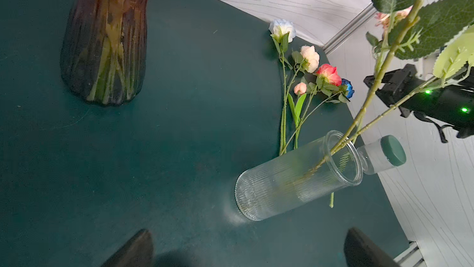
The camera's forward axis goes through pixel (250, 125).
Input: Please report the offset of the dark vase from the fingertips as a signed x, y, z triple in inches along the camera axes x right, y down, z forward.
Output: [-7.1, -4.7, 6.5]
